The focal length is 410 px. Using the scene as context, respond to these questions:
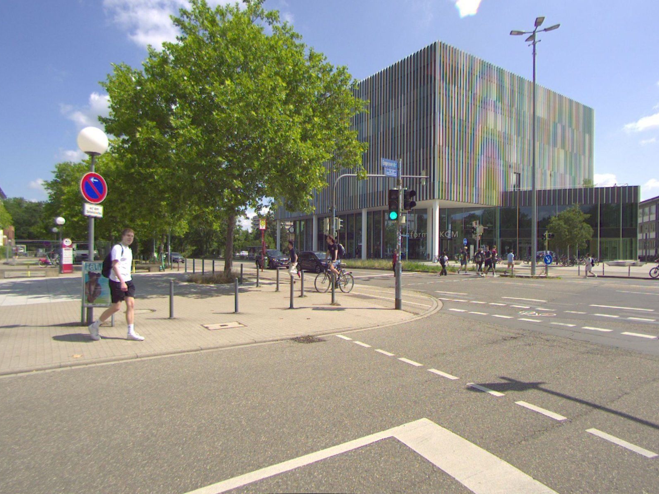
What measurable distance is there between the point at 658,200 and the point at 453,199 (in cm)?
4716

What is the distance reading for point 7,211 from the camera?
3695 centimetres

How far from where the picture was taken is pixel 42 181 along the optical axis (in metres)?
57.6

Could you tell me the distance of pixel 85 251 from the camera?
35.3 m

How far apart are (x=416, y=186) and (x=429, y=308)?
4709 centimetres

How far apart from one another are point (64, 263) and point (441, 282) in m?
21.8

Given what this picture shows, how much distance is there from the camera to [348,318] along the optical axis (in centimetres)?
944

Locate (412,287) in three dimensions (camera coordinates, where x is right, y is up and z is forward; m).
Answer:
(3.55, -1.67, 17.63)

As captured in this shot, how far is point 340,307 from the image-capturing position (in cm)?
1058

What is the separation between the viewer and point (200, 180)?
43.9 feet

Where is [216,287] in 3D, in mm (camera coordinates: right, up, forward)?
(-4007, -1393, 14188)

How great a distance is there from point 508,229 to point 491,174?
8255mm

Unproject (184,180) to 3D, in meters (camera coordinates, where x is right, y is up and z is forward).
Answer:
(-5.22, 2.31, 14.39)

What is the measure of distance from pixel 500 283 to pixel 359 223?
4829cm

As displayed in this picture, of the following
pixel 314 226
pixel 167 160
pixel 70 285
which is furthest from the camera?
pixel 314 226

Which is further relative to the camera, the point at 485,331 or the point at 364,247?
the point at 364,247

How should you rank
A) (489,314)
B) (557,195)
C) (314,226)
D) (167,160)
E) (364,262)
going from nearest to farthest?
(489,314) → (167,160) → (364,262) → (557,195) → (314,226)

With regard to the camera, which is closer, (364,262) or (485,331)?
(485,331)

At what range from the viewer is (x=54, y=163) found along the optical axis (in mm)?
58721

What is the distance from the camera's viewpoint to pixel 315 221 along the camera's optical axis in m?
77.7

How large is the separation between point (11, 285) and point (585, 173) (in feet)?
293

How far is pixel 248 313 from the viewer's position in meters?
9.44
